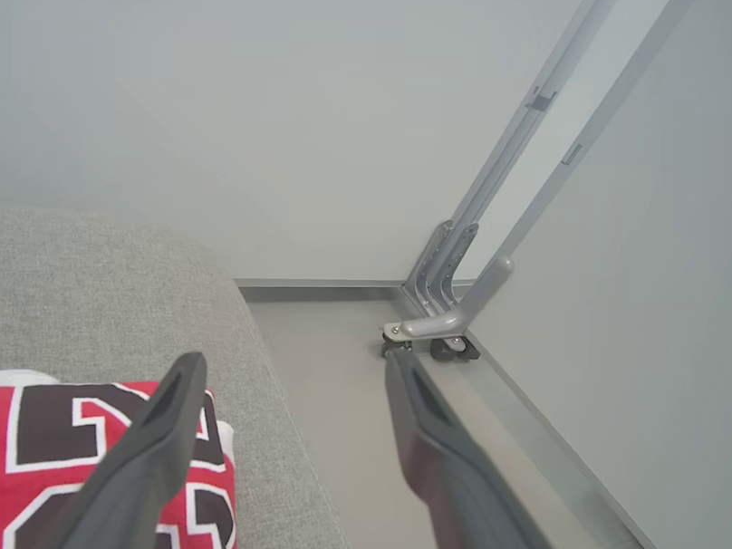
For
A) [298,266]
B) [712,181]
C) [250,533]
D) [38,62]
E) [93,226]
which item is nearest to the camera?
[250,533]

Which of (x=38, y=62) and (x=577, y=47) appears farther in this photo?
(x=577, y=47)

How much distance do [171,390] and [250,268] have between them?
70.5 centimetres

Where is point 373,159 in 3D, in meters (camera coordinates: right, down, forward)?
(0.008, -0.181, 0.749)

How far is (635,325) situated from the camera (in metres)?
0.687

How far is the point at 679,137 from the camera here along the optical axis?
0.647 m

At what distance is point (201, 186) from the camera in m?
0.634

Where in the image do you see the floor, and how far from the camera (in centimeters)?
(334, 434), 66.1 centimeters

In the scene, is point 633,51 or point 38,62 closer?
point 38,62

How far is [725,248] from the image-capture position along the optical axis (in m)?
0.609

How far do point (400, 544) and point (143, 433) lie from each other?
59.3 cm

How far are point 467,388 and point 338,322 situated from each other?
286 millimetres

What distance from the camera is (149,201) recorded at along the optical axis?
0.609 m

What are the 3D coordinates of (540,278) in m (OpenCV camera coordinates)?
(0.279, 0.009, 0.792)

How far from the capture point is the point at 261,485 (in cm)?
19.6

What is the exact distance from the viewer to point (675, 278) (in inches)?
25.59

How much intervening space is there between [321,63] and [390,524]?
61.6 cm

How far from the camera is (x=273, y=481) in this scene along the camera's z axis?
200 millimetres
